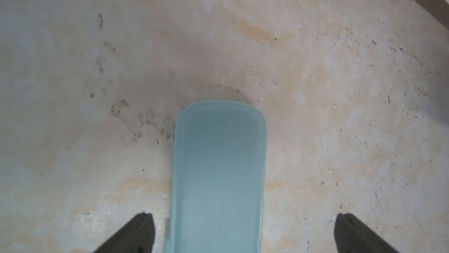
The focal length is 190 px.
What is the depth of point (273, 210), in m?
0.184
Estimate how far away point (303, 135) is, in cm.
19.6
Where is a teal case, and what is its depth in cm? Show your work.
Position in the image: (213, 242)
Edges: (172, 185), (263, 190)
Apparent size = sqrt((263 - 172)^2 + (190 - 185)^2) = 91 px
Actual size ≈ 8.0 cm
Depth = focal length * actual size / apparent size = 190 * 8.0 / 91 = 16.7 cm
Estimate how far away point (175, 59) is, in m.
0.150
